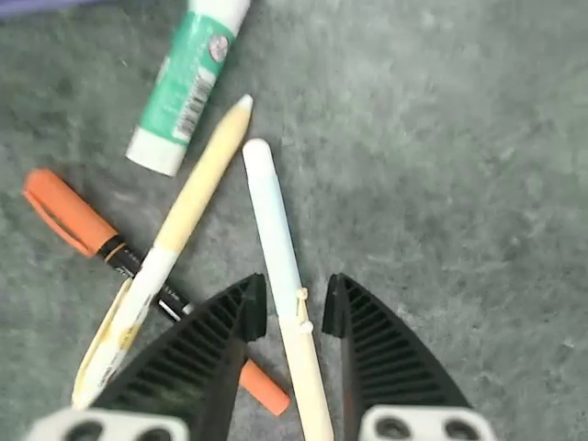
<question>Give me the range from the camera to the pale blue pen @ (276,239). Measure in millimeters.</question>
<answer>161 mm</answer>
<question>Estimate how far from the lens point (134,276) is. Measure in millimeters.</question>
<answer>164 mm</answer>
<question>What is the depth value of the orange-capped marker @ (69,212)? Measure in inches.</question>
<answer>6 in</answer>
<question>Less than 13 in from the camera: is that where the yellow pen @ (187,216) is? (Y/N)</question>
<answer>Y</answer>
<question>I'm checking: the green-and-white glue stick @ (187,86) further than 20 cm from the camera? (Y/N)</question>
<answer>N</answer>
